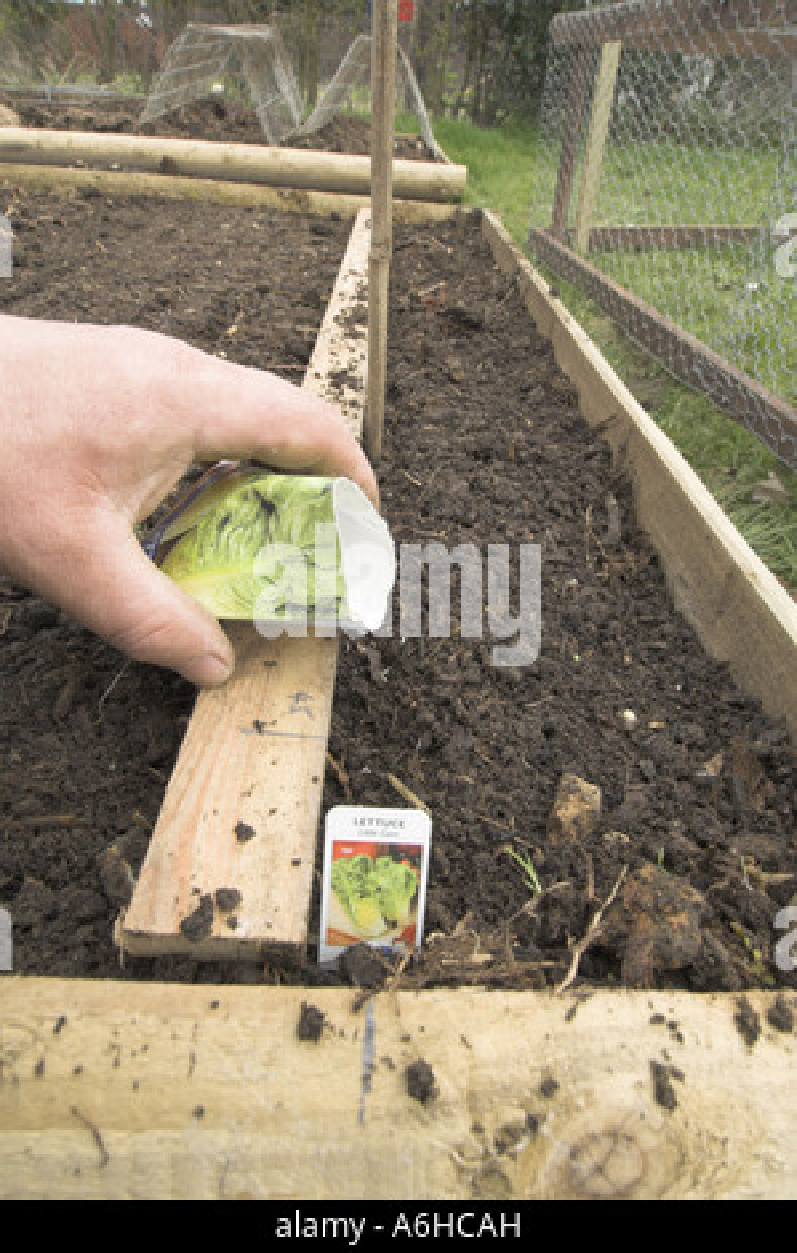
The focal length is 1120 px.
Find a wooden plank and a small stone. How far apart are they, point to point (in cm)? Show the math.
Wooden plank: pixel (251, 755), depth ≈ 82.0 cm
Small stone: pixel (574, 809), depth ≈ 84.1 cm
Offset across the image ≈ 24.3 cm
Depth offset = 84.1 - 82.0 = 2.1 cm
Distance = √(offset across the image² + depth offset²) = √(24.3² + 2.1²) = 24.4 cm
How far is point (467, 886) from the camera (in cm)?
80.3
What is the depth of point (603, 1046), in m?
0.65
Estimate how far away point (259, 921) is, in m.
0.71
